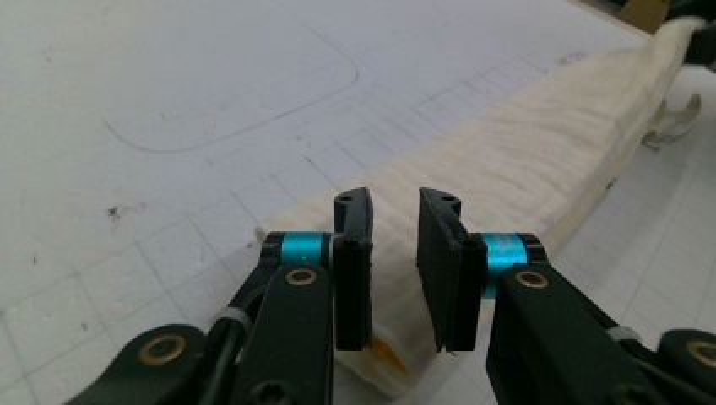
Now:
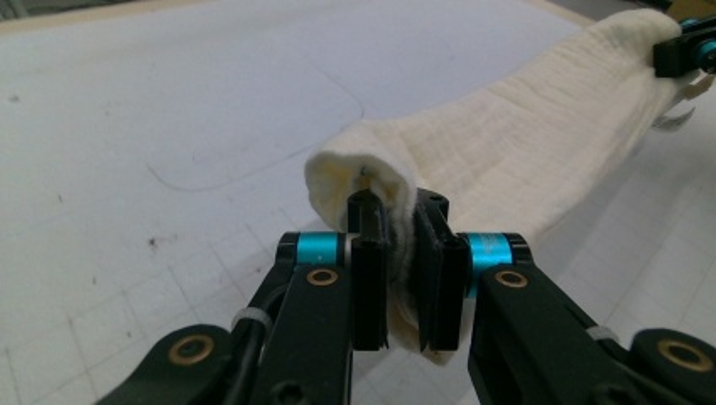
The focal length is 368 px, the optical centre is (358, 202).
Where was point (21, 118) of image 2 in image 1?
out of view
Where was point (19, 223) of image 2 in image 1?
out of view
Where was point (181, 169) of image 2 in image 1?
[147, 127]
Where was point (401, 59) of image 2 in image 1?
[393, 21]
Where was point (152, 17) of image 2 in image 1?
out of view
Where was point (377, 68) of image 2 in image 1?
[369, 28]
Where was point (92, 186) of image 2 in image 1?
[29, 144]
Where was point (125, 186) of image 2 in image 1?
[75, 145]
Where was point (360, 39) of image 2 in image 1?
out of view
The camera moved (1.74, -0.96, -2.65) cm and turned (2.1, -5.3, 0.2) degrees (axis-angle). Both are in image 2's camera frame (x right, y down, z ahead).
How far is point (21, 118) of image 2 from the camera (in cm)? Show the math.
Same point in image 1: out of view, so can't triangulate
Estimated depth ~ 21.7 cm
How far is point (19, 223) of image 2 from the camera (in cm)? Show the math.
Same point in image 1: out of view, so can't triangulate
Estimated depth ~ 17.1 cm
